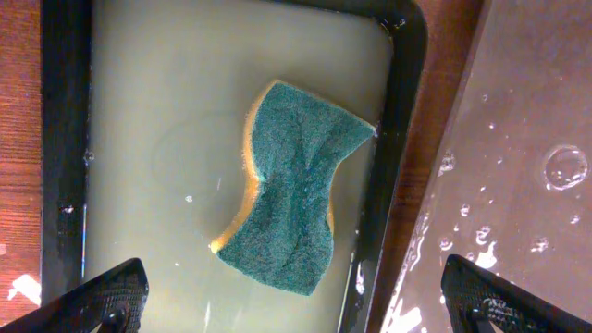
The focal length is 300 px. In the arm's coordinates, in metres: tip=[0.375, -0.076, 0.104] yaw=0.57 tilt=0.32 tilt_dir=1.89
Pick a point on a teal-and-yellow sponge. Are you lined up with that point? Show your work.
Teal-and-yellow sponge: pixel (296, 185)
Spot straight below the gripper: (283, 203)
Error right in the picture ≈ 0.007 m
Error up in the picture ≈ 0.011 m
Picture right, in the arm's axes = (cos(yaw), sin(yaw)) = (cos(0.57), sin(0.57)) = (0.842, 0.540)
Picture up, in the arm's axes = (-sin(yaw), cos(yaw)) = (-0.540, 0.842)
Move = error right × picture right + error up × picture up = 0.007 × (0.842, 0.540) + 0.011 × (-0.540, 0.842) = (0.000, 0.013) m
Target = tip + move = (0.375, -0.076) + (0.000, 0.013) = (0.375, -0.063) m
Length of the move = √(0.000² + 0.013²) = 0.013 m
Lined up (within 0.02 m)? 0.013 < 0.02, so yes
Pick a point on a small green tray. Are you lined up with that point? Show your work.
Small green tray: pixel (55, 139)
Spot straight below the gripper: (283, 203)
Error right in the picture ≈ -0.121 m
Error up in the picture ≈ 0.038 m
Picture right, in the arm's axes = (cos(yaw), sin(yaw)) = (cos(0.57), sin(0.57)) = (0.842, 0.540)
Picture up, in the arm's axes = (-sin(yaw), cos(yaw)) = (-0.540, 0.842)
Move = error right × picture right + error up × picture up = -0.121 × (0.842, 0.540) + 0.038 × (-0.540, 0.842) = (-0.122, -0.033) m
Target = tip + move = (0.375, -0.076) + (-0.122, -0.033) = (0.253, -0.109) m
Length of the move = √((-0.122)² + (-0.033)²) = 0.126 m
Lined up (within 0.02 m)? 0.126 ≥ 0.02, so no
